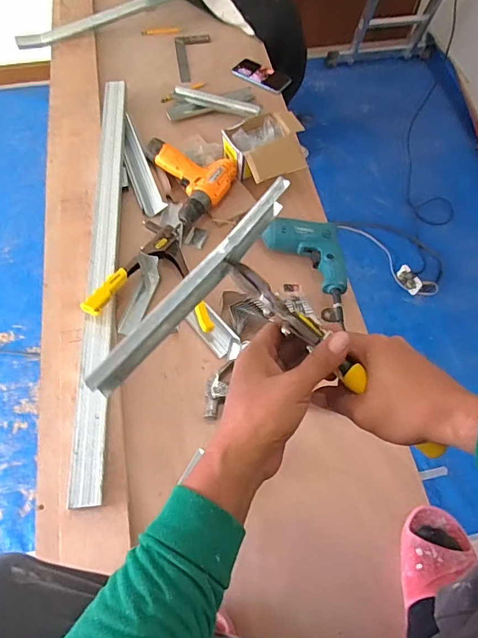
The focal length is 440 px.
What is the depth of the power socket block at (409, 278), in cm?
172.7
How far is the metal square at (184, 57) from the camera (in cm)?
125.9
